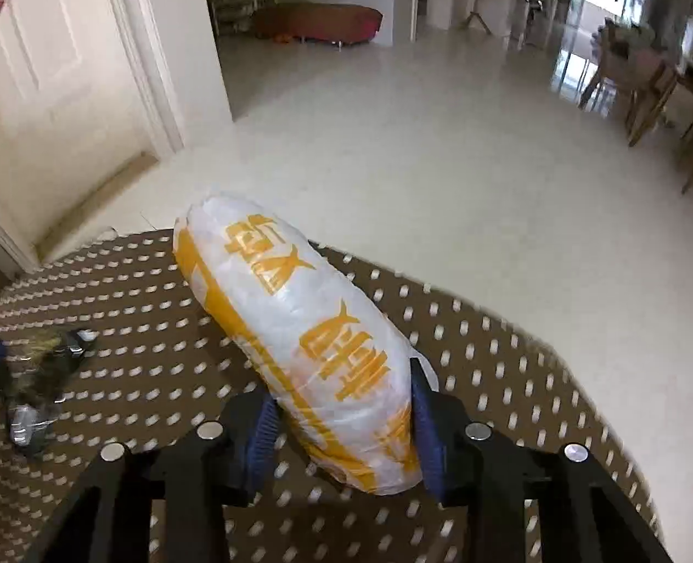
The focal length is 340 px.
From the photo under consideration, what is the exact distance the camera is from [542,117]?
1.85m

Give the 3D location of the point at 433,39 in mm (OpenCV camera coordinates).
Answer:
(913, -2534, 2800)

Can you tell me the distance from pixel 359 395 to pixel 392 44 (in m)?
3.21

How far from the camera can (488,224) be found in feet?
4.01

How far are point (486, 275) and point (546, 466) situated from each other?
1.10m

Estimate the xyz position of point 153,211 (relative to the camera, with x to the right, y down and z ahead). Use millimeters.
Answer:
(-837, -310, 1290)

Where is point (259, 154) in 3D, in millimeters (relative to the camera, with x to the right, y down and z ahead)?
(-417, -614, 1520)

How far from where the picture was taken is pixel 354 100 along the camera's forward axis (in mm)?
1844

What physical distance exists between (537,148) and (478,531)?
2029mm

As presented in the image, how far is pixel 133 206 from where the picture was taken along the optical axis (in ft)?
4.32

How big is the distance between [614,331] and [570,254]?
0.35 m

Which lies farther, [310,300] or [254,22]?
[254,22]

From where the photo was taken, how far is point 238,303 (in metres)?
0.10

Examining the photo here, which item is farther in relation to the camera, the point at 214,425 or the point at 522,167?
the point at 522,167

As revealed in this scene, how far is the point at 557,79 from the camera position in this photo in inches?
96.51

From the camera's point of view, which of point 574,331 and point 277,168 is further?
point 277,168

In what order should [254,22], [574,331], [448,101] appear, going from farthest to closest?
[254,22], [448,101], [574,331]

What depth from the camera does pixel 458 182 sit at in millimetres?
1373

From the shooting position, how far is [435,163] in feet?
4.74

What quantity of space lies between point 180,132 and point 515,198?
5.196 ft

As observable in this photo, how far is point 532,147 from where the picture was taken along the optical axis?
158.9 cm

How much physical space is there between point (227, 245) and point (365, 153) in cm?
150.4

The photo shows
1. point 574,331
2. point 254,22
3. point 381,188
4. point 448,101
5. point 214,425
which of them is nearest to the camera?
point 214,425
